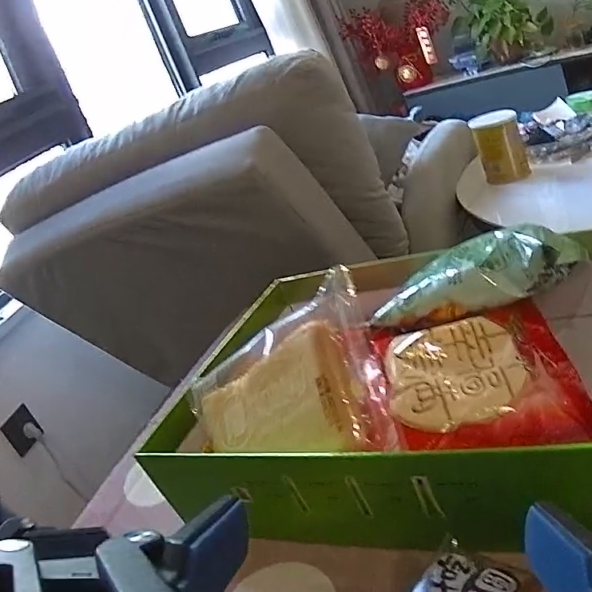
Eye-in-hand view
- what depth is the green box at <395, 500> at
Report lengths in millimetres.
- 274mm
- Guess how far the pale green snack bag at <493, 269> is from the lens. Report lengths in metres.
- 0.339m
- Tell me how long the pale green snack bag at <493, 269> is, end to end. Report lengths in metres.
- 0.133m
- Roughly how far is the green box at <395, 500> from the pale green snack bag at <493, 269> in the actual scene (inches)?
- 5.8in
